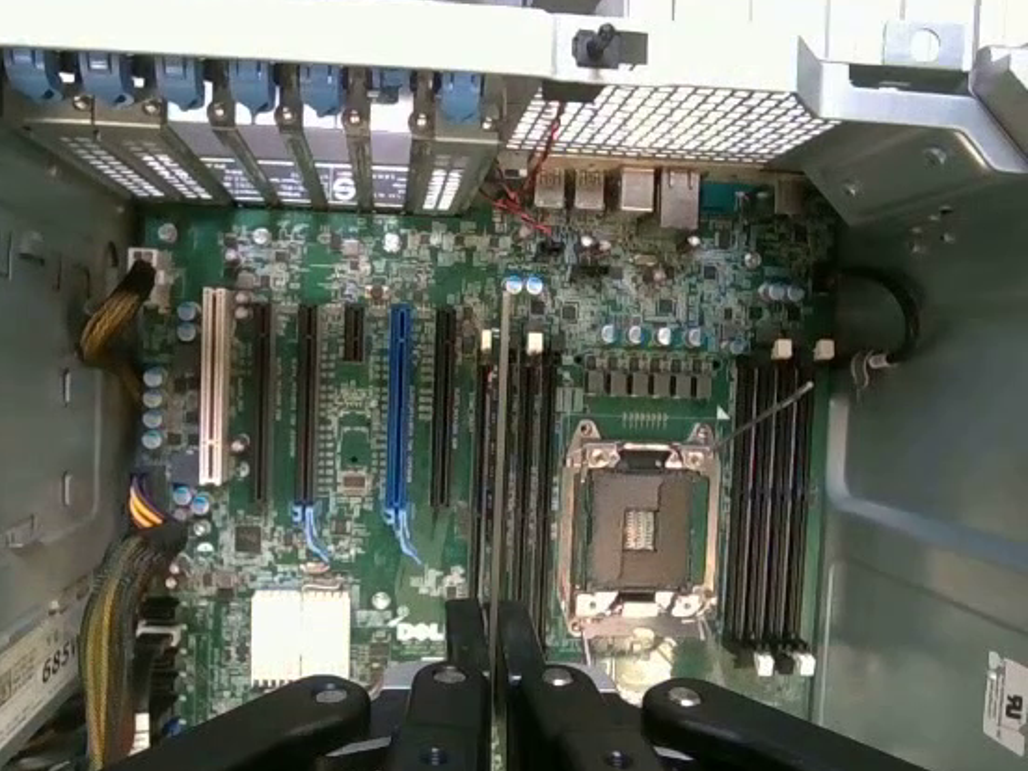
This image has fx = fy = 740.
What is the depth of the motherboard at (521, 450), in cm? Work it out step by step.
Real span ≈ 32.0 cm
Edges: (138, 457), (821, 446)
Span in the image = √((821 - 138)² + (457 - 446)²) = 683 px
Distance from the camera = focal length × real span / span in the image = 740 × 32.0 / 683 = 34.7 cm
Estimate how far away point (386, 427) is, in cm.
33.7
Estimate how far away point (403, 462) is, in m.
0.331
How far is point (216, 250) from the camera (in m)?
0.328
